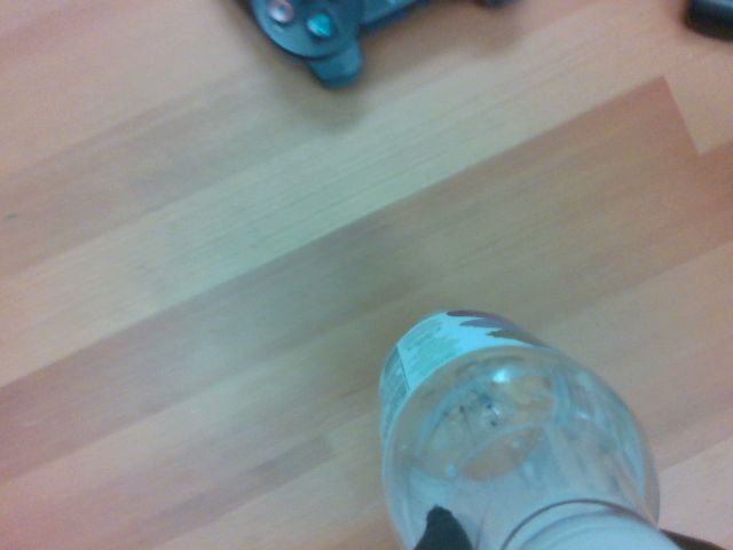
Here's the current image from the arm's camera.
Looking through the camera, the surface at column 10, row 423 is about 33.5cm away.
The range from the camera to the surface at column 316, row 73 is 32.2cm.
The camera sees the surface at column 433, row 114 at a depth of 34.5cm.
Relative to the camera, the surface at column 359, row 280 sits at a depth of 34.5cm.
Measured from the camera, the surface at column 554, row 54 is 34.6cm away.
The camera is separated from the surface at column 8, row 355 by 33.5cm.
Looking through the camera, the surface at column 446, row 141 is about 34.6cm away.
